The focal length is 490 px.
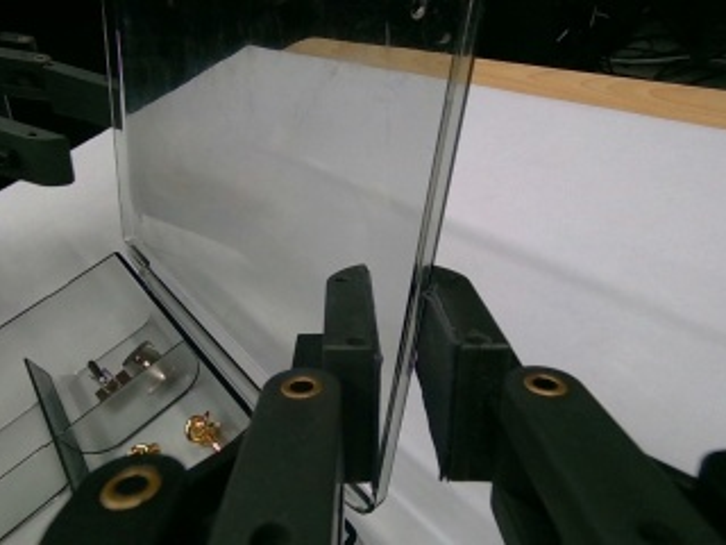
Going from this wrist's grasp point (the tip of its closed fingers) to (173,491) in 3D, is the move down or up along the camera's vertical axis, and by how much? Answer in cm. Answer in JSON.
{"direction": "down", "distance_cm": 1.8}

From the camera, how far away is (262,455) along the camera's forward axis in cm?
5.6

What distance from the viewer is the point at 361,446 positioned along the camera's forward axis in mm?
75

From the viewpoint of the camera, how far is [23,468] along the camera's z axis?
0.593ft

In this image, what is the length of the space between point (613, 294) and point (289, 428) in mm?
179

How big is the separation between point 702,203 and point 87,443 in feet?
0.928

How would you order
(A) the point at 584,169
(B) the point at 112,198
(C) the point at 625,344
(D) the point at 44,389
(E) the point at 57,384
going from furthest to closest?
(B) the point at 112,198 > (A) the point at 584,169 > (E) the point at 57,384 > (D) the point at 44,389 > (C) the point at 625,344

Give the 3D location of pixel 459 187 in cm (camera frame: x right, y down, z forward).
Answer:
(5.4, -4.8, 27.7)

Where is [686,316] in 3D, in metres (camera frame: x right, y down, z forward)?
(0.121, 0.017, 0.186)

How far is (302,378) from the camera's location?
70 mm

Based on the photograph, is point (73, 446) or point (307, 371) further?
point (73, 446)

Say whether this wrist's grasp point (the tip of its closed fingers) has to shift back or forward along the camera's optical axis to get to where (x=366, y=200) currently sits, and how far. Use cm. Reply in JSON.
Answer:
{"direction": "back", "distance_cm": 1.9}

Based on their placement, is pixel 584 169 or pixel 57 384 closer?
pixel 57 384

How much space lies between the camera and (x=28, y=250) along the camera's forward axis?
13.74 inches

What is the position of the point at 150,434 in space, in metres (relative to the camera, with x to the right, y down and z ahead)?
(-0.089, 0.068, 0.205)

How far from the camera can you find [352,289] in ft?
0.304

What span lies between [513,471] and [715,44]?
188.6 centimetres

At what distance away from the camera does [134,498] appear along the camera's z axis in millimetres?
53

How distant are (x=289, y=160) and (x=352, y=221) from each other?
0.031 metres

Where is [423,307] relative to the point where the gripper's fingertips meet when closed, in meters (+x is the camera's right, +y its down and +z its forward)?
(0.004, 0.000, -0.022)

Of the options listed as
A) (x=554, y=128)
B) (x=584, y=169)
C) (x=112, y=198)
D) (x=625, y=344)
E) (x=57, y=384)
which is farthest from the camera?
(x=112, y=198)

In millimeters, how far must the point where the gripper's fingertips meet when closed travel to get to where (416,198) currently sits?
35

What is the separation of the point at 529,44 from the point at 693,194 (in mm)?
1552

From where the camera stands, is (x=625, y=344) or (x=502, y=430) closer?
(x=502, y=430)

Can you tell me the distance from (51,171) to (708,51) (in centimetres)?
184.1

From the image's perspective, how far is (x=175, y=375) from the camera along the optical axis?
0.696 feet

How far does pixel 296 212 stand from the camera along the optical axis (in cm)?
12.4
